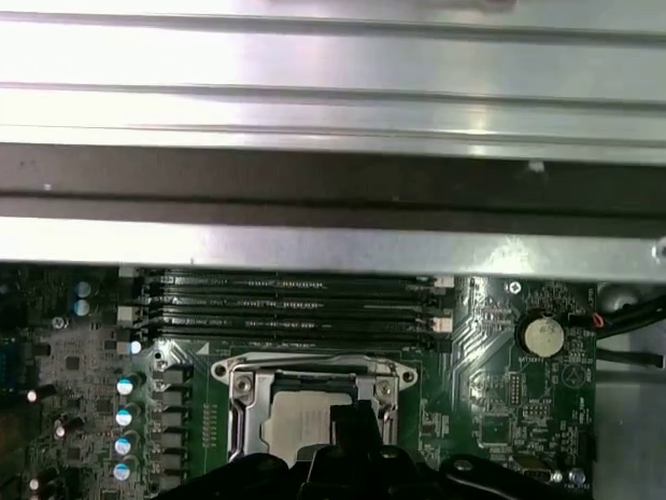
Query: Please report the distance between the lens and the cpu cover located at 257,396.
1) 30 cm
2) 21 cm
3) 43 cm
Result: 2) 21 cm
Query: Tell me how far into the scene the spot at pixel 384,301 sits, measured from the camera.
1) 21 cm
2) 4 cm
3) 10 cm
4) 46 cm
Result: 1) 21 cm
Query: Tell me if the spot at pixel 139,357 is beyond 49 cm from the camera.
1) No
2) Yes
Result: 1) No
